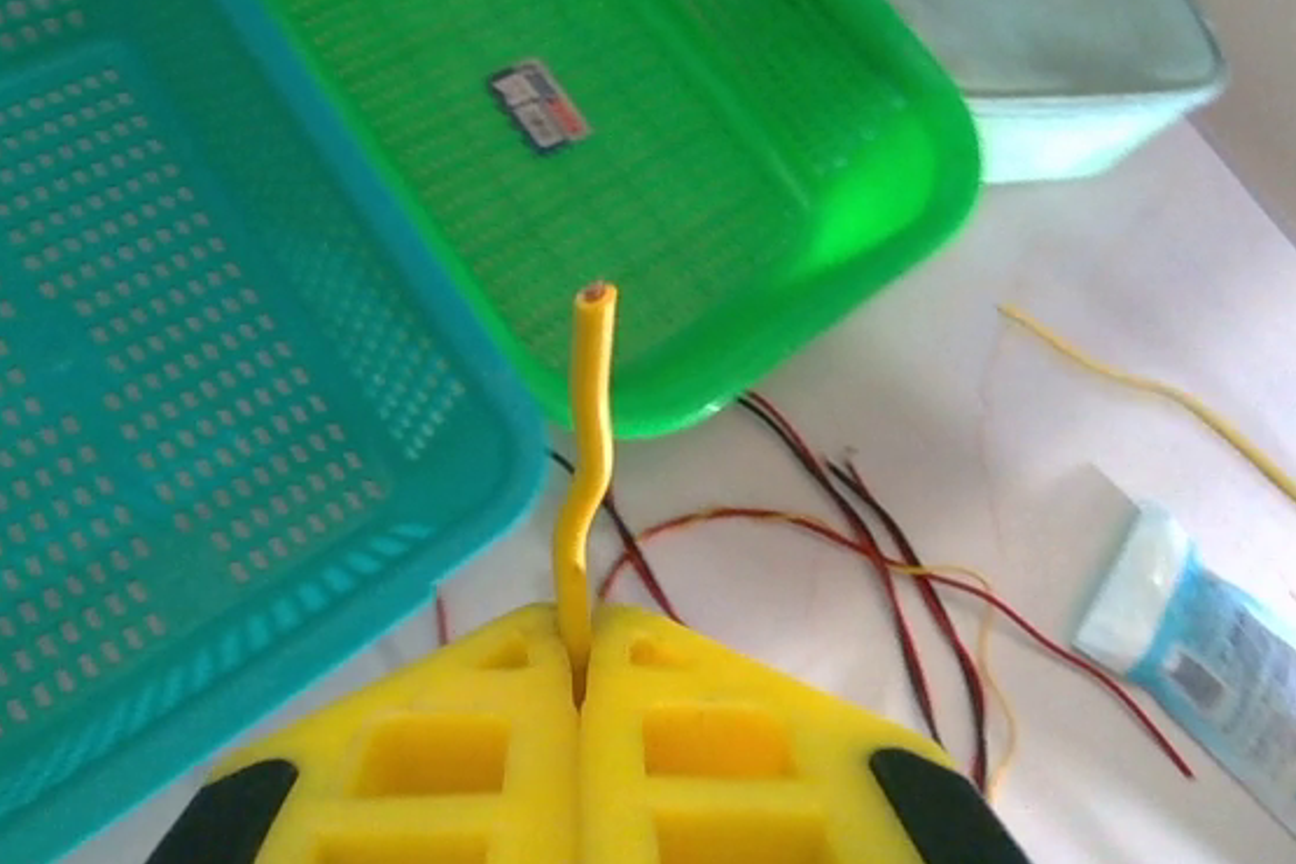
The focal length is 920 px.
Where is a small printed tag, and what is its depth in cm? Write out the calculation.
Location: (528, 94)
Edge pixels: (511, 69), (566, 144)
Apparent span = sqrt((566 - 511)^2 + (144 - 69)^2) = 93 px
Actual span: about 5.2 cm
Depth = focal length * actual span / apparent span = 920 * 5.2 / 93 = 51.4 cm
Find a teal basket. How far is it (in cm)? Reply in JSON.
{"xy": [171, 423], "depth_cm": 39.0}
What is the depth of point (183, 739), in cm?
26.2
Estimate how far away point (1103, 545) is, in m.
0.469
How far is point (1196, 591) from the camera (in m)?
0.450
